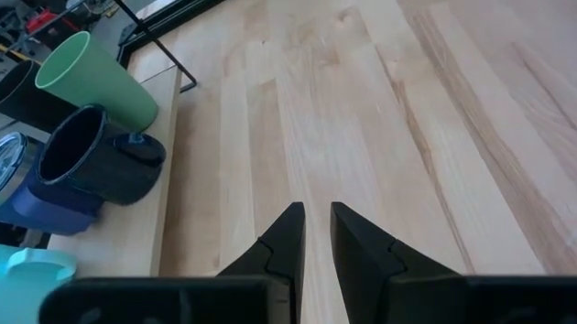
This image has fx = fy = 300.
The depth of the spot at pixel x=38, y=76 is 34.6 centimetres.
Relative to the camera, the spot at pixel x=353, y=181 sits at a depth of 30.4 centimetres.
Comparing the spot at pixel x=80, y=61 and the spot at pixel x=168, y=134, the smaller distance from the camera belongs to the spot at pixel x=80, y=61.
